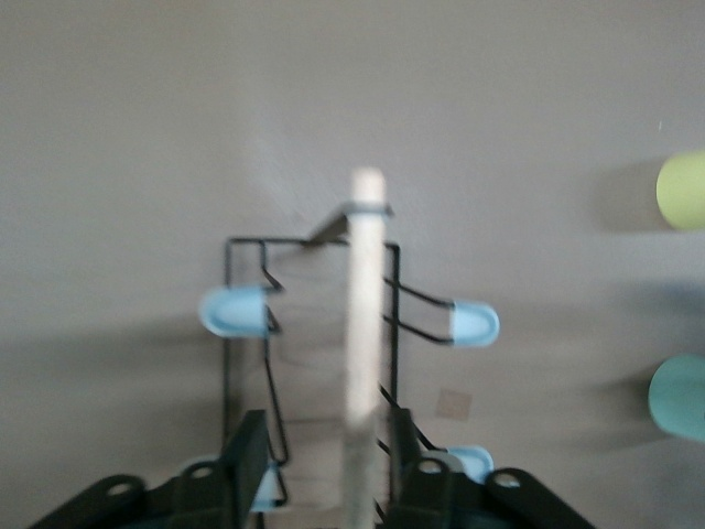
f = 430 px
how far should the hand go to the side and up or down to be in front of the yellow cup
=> 0.305 meters to the right, then 0.126 meters up
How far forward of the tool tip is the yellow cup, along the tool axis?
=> around 0.231 meters
